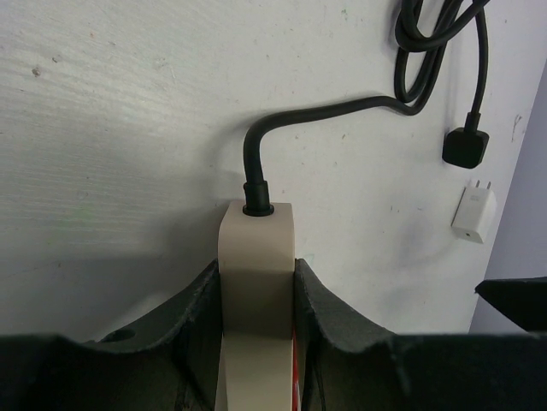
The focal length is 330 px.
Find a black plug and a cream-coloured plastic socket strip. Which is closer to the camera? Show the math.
Black plug: pixel (466, 143), depth ≈ 32.3 cm
Cream-coloured plastic socket strip: pixel (255, 244), depth ≈ 11.9 cm
Compare the depths: 11.9 < 32.3
Answer: cream-coloured plastic socket strip
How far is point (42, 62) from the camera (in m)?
0.099
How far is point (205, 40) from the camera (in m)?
0.133
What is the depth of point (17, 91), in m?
0.096
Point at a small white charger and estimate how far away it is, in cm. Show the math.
Location: (475, 213)
Edge pixels: (466, 239), (485, 187)
Apparent size = √((485 − 466)² + (239 − 187)²) = 55 px
True size ≈ 6.8 cm
Depth = focal length × true size ÷ apparent size = 330 × 6.8 ÷ 55 = 40.8 cm
